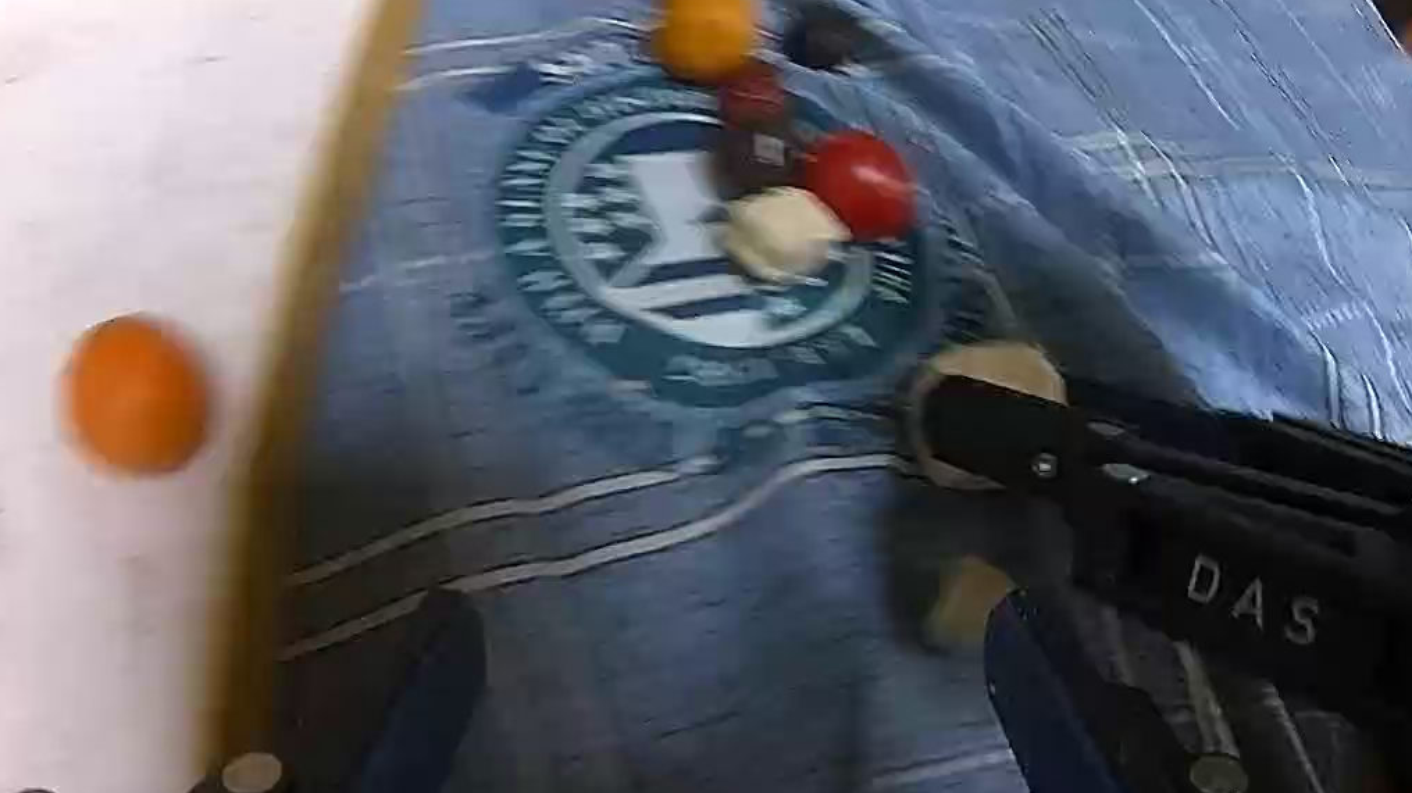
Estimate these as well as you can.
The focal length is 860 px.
Would the lens need a longer focus distance for the orange @ x=132, y=381 than for the beige chunk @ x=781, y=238? Format: JSON
Answer:
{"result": "no"}
Which of the beige chunk or the orange @ x=132, y=381 would come nearer the other if slid leftward in the camera's view? Format: JSON
Answer:
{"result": "the beige chunk"}
In a Cartesian frame with y pointing up over the image, would subtracting the y of the orange @ x=132, y=381 from the y of the beige chunk give a positive or negative number? Format: JSON
Answer:
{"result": "positive"}
Measuring in pixels up from the bottom edge of the photo, is the beige chunk at a lesser height than the orange @ x=132, y=381? Format: JSON
Answer:
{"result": "no"}
If the wrist camera were rolled a half turn about its viewing axis before the shot, which side of the orange @ x=132, y=381 would the beige chunk appear on, left or right? Format: JSON
Answer:
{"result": "left"}
Would the beige chunk lead if the beige chunk and the orange @ x=132, y=381 got reeled in toward the camera together? Format: JSON
Answer:
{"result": "no"}
